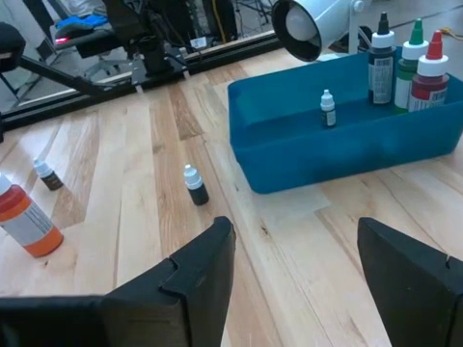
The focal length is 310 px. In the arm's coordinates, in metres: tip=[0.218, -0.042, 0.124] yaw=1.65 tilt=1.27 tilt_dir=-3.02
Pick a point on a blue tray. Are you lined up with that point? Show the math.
Blue tray: pixel (343, 145)
Spot straight below the gripper: below the picture
Error right in the picture ≈ 0.053 m
Error up in the picture ≈ 0.191 m
Picture right, in the arm's axes = (cos(yaw), sin(yaw)) = (cos(1.65), sin(1.65)) = (-0.079, 0.997)
Picture up, in the arm's axes = (-sin(yaw), cos(yaw)) = (-0.997, -0.079)
Move = error right × picture right + error up × picture up = 0.053 × (-0.079, 0.997) + 0.191 × (-0.997, -0.079) = (-0.195, 0.038) m
Target = tip + move = (0.218, -0.042) + (-0.195, 0.038) = (0.023, -0.004) m
Length of the move = √((-0.195)² + 0.038²) = 0.199 m
Lined up (within 0.02 m)? 0.199 ≥ 0.02, so no
